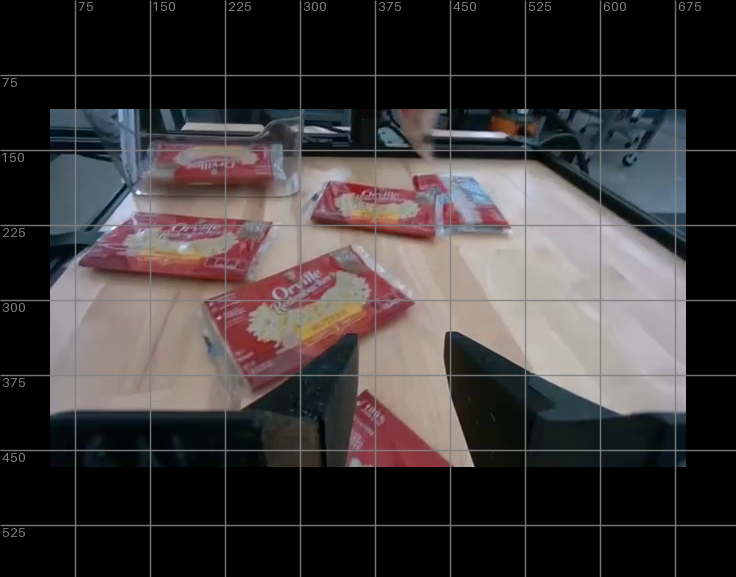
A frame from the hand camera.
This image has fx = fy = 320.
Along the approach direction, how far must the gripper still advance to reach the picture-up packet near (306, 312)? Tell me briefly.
About 15.5 cm along the axis.
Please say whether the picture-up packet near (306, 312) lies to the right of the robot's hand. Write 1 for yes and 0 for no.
0
